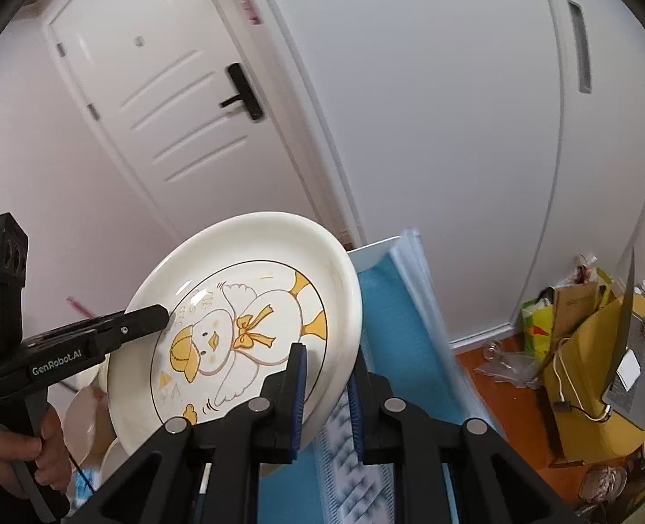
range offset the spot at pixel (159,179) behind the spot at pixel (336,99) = 71.3 centimetres
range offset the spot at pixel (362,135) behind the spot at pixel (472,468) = 31.4 centimetres
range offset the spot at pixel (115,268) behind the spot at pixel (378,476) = 66.7 centimetres
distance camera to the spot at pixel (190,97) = 81.7 centimetres
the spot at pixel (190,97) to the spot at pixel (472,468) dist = 117.8 centimetres
